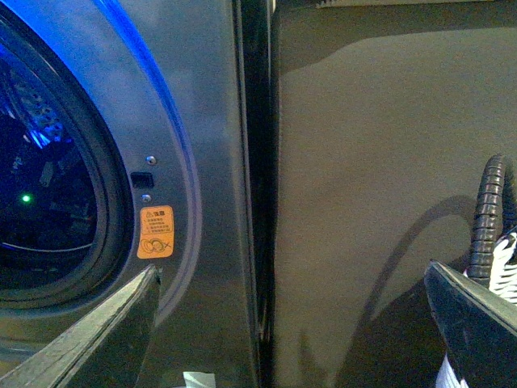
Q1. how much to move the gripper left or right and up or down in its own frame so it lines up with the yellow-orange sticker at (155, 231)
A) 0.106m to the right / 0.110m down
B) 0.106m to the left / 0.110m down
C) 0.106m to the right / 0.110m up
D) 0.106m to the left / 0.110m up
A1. B

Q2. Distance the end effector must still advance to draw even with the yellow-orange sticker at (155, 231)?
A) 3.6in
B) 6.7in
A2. B

